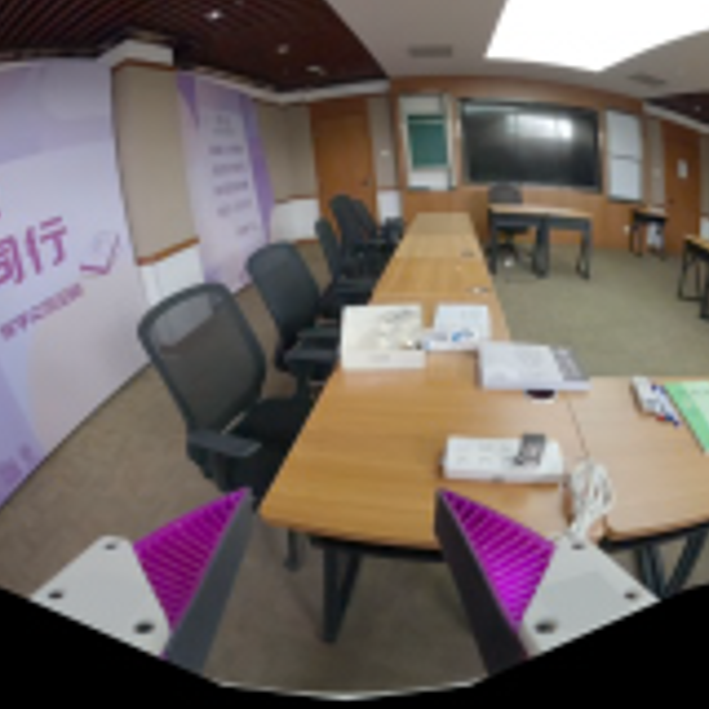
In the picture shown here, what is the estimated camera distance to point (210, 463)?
3.662 ft

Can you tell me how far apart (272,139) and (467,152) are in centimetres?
282.6

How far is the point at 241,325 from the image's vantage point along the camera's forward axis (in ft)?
4.662

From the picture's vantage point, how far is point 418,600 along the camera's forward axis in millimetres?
1136

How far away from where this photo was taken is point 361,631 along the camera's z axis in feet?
3.409

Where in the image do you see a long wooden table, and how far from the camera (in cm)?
(405, 454), 72.5 cm

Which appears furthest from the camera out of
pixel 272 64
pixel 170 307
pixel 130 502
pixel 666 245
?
pixel 666 245

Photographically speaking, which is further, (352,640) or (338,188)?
(338,188)

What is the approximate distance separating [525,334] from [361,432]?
7.721 ft

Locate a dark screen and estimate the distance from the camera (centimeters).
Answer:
(529, 139), 468.0 centimeters

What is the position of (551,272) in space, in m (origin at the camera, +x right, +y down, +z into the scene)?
(2.288, -0.940, 4.014)

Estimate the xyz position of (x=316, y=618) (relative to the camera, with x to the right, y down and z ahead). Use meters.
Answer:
(-0.122, 0.896, 1.088)

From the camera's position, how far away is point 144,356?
2651 millimetres

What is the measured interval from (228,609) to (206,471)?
52.1 centimetres

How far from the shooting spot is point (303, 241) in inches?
231.05

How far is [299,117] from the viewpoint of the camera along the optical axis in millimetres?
5197

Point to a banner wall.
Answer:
(6,276)

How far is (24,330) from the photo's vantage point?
1.564m

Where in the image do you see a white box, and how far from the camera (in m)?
(525, 365), 0.912 m

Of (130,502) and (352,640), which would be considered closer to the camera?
(352,640)

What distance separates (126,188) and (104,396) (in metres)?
1.457
